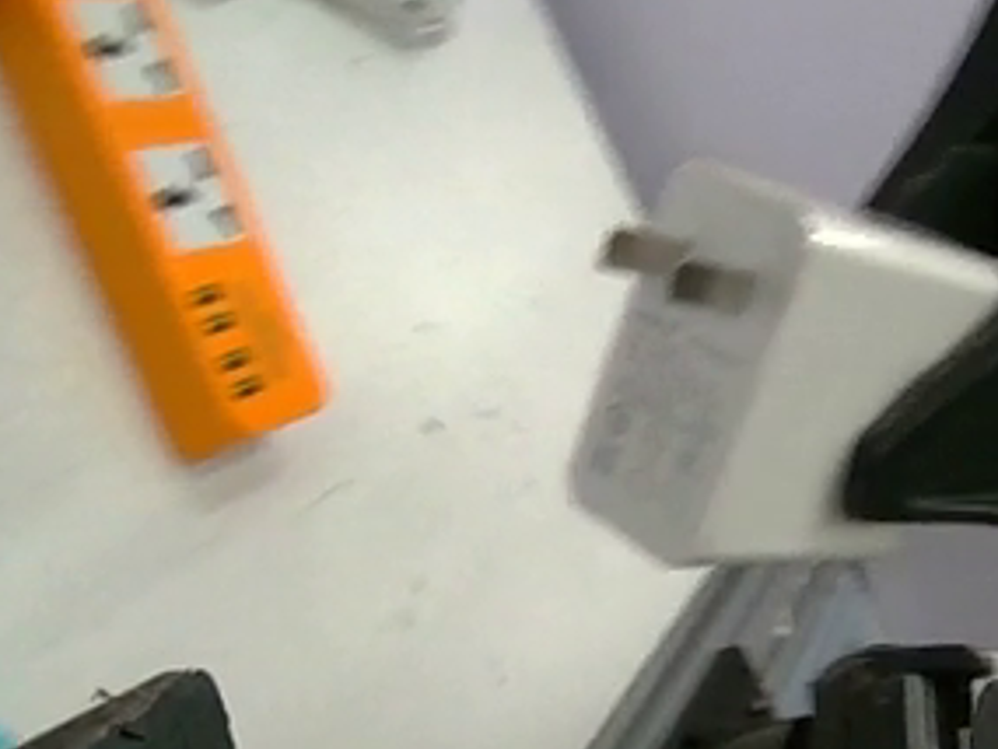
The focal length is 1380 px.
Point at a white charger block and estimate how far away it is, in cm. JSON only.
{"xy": [782, 316], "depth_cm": 19.3}
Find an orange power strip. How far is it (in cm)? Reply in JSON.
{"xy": [96, 71], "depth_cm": 41.8}
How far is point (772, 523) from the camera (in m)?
0.214
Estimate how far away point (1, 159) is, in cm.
41.8
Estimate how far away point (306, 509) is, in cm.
49.0
